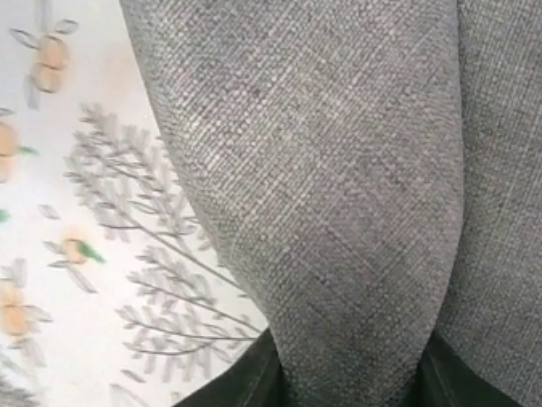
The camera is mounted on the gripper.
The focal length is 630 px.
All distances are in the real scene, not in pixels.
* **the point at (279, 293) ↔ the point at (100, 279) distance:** 103mm.
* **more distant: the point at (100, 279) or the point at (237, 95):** The point at (100, 279).
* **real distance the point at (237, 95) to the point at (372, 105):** 23mm.
